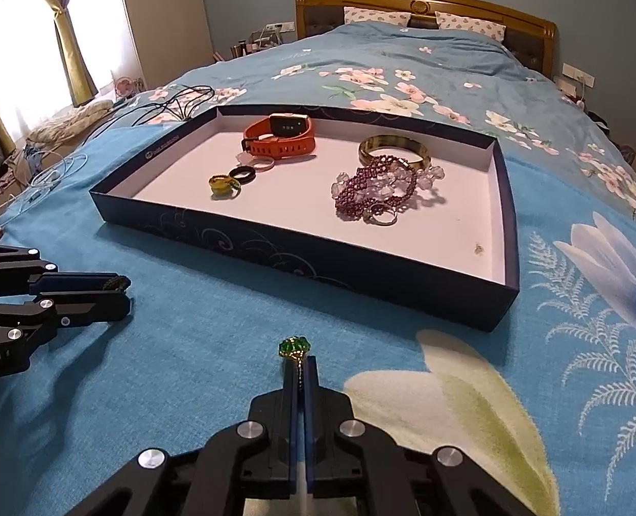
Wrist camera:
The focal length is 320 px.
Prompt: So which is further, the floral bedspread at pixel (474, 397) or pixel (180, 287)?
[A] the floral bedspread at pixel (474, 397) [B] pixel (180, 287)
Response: B

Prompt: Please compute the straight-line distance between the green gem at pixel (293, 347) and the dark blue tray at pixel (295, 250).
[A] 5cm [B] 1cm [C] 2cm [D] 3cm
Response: A

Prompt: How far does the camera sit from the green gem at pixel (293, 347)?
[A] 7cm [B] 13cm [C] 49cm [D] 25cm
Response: B

